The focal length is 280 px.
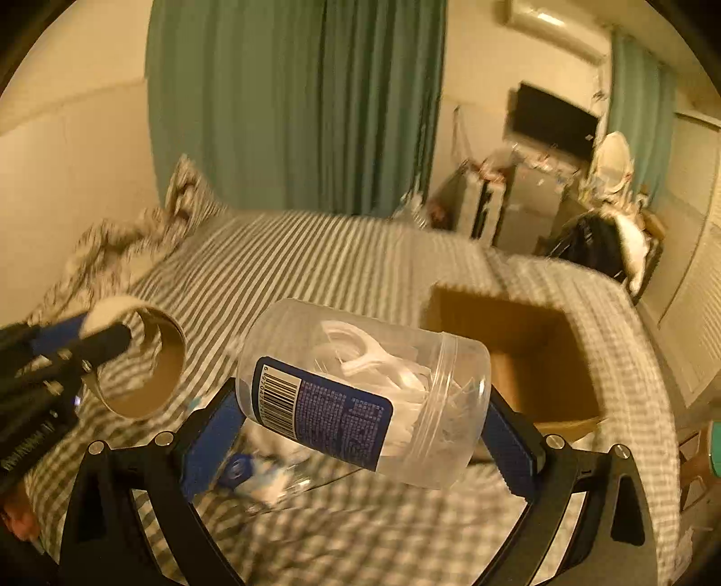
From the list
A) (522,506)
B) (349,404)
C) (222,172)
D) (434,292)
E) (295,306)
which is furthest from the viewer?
(222,172)

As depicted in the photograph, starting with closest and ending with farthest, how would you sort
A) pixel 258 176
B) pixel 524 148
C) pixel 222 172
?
pixel 222 172, pixel 258 176, pixel 524 148

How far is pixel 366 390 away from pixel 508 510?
23.6 centimetres

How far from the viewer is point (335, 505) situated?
0.219m

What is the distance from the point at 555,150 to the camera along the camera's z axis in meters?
1.504

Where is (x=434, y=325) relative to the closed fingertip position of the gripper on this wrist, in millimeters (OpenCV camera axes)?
(78, -11, 160)

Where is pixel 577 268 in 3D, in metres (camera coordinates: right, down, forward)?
(0.580, -0.089, 0.573)

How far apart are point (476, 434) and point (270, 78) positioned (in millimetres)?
1694

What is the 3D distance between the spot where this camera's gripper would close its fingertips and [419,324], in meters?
0.317

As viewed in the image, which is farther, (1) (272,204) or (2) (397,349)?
(1) (272,204)

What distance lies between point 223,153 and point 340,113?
125.8cm

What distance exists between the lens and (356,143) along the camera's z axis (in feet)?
6.463

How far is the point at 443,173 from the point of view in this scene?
1938mm

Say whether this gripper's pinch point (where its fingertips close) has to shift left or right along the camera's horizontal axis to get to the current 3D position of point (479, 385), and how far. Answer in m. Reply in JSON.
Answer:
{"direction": "right", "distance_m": 0.038}

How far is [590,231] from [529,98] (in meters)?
1.223

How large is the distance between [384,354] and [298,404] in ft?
0.109

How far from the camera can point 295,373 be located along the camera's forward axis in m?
0.089

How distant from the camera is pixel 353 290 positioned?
0.487 m

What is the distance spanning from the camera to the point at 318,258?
0.555 m

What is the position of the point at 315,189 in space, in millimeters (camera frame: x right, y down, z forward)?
(-378, -959, 2211)

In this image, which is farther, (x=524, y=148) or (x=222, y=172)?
(x=524, y=148)

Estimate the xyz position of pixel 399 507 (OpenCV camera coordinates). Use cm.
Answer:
(3.4, 17.7, 19.0)

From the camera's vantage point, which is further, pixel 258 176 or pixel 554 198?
pixel 554 198

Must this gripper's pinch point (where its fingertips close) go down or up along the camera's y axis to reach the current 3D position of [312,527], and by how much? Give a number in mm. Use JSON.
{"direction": "down", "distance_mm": 167}

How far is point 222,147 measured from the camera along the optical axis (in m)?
0.976

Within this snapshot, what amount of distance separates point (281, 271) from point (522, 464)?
0.513m

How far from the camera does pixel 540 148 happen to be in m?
1.543
